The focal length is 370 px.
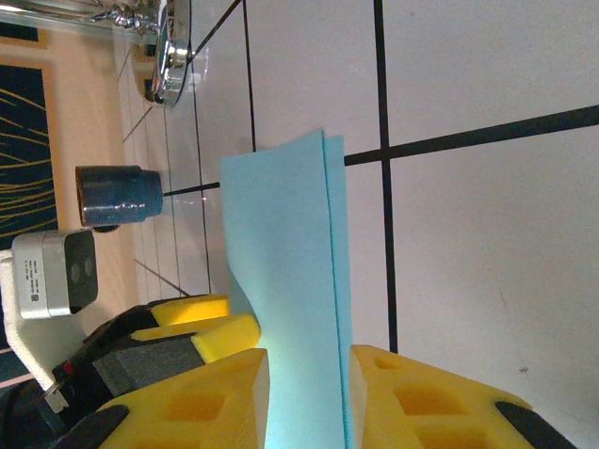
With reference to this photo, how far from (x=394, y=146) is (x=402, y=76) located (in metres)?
0.02

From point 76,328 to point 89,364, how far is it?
1.75 inches

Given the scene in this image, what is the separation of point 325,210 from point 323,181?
0.040 ft

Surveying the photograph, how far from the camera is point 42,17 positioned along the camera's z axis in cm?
60.8

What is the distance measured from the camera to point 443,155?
10.6 centimetres

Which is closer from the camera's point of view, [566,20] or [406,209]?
[566,20]

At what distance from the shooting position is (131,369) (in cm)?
17.2

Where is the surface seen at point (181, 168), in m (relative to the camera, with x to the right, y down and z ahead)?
(-0.107, -0.050, 0.338)

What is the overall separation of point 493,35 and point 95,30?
2.462 ft

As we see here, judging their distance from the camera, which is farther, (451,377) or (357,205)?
(357,205)

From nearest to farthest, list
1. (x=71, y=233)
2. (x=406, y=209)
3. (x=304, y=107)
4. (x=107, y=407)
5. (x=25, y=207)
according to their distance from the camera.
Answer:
(x=107, y=407)
(x=406, y=209)
(x=304, y=107)
(x=71, y=233)
(x=25, y=207)

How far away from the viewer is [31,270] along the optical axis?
0.17 metres

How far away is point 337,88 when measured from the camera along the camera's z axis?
14.3 cm

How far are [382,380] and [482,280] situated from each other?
0.05 m

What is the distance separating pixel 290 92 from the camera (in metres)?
0.17

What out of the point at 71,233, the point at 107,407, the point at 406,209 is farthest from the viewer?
the point at 71,233

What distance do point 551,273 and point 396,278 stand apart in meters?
0.05

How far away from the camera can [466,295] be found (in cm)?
10.4

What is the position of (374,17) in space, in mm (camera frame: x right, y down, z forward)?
(25, -69, 124)

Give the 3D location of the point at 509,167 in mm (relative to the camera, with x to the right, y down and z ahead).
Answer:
(51, -14, 90)

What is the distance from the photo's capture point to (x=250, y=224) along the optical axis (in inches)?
8.72

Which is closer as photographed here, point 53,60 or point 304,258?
point 304,258

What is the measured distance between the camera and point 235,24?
0.701 feet
